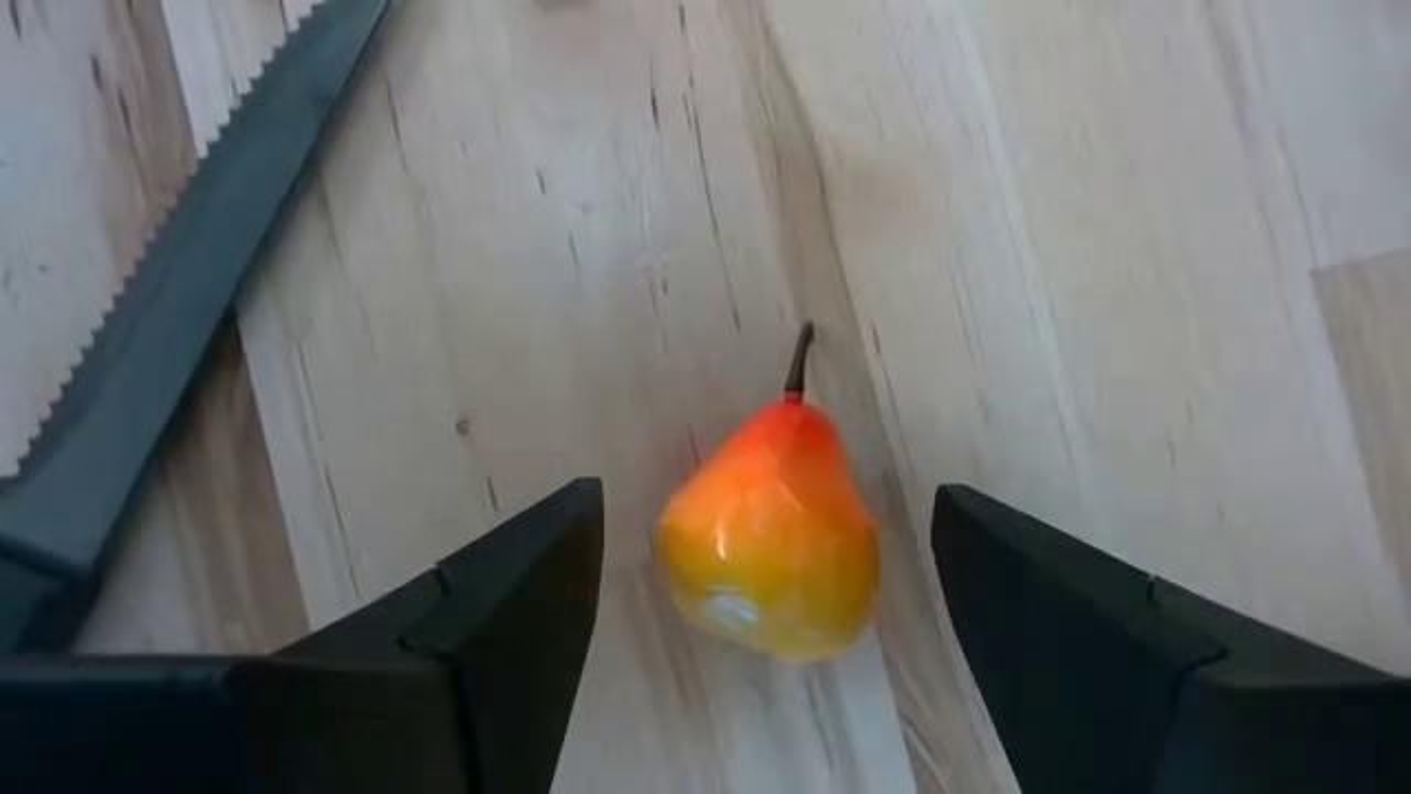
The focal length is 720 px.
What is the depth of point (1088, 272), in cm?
13.0
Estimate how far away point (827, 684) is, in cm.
12.3
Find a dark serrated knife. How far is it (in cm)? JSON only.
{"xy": [164, 298], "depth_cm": 11.0}
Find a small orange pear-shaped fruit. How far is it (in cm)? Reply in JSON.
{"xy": [768, 537], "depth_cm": 9.6}
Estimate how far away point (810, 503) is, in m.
0.098
